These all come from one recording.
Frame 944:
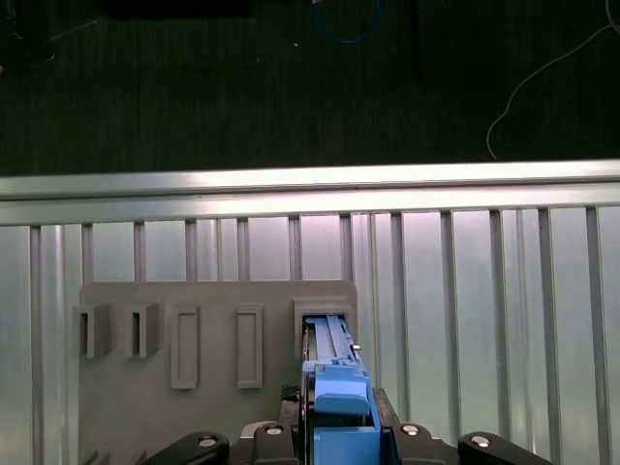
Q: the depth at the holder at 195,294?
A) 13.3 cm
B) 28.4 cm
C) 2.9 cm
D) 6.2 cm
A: B) 28.4 cm
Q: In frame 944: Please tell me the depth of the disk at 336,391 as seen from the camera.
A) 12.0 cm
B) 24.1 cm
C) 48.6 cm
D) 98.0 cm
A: A) 12.0 cm
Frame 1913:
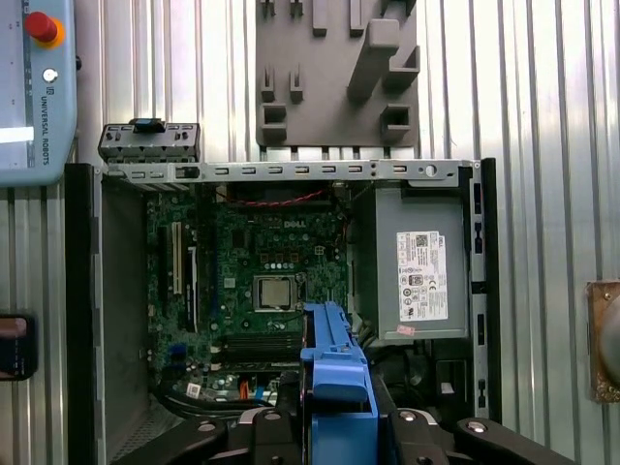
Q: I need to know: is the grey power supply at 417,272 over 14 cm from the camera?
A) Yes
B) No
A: A) Yes
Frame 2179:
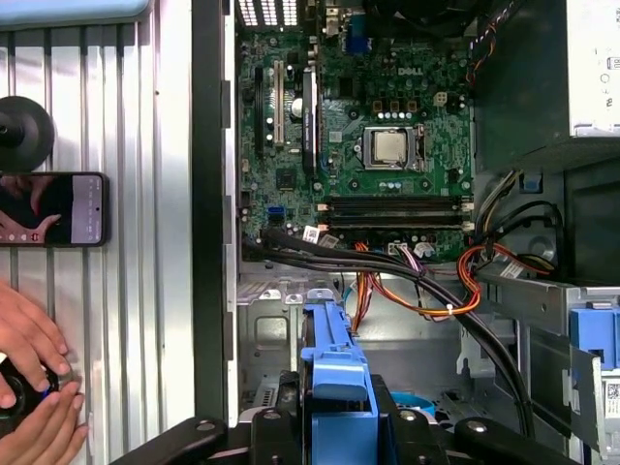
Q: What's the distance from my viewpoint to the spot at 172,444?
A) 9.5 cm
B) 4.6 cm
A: A) 9.5 cm
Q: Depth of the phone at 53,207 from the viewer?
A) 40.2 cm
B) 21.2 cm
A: A) 40.2 cm
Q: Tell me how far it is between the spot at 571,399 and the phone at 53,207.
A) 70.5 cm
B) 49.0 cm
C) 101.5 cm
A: B) 49.0 cm
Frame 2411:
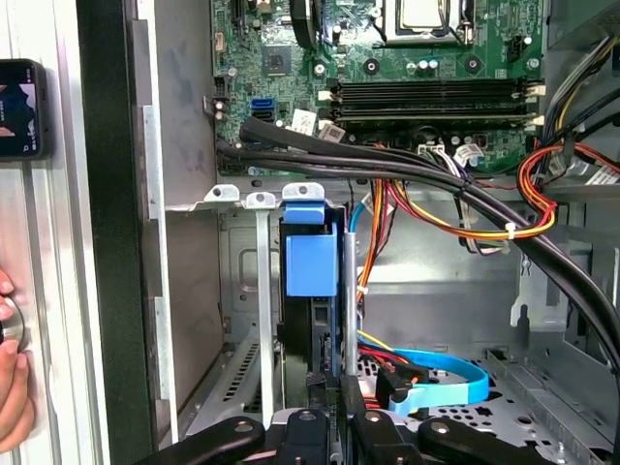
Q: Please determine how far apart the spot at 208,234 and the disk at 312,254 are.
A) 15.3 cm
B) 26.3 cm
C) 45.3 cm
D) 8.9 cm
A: A) 15.3 cm
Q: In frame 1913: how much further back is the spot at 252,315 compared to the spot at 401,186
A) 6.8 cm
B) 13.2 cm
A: B) 13.2 cm
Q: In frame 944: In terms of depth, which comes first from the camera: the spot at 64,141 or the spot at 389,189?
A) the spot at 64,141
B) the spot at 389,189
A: B) the spot at 389,189
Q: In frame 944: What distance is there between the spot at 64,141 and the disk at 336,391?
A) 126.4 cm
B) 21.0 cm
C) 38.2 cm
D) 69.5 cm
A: A) 126.4 cm
